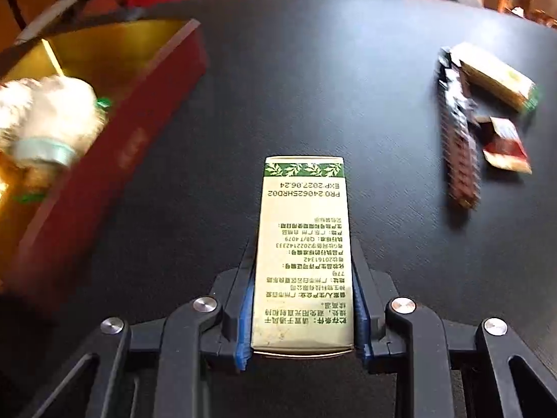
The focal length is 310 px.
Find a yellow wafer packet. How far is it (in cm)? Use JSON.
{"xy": [498, 77], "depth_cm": 24.9}
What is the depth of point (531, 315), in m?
0.133
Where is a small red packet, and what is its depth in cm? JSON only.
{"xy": [506, 148], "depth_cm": 19.9}
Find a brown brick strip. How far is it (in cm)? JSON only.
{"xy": [458, 138], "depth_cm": 20.1}
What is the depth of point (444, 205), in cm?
18.9
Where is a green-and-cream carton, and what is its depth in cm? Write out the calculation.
Pixel: (303, 244)
Edges: (256, 256), (351, 256)
Apparent size = 351 - 256 = 95 px
Real size: about 3.0 cm
Depth = focal length * real size / apparent size = 310 * 3.0 / 95 = 9.8 cm
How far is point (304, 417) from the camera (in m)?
0.115
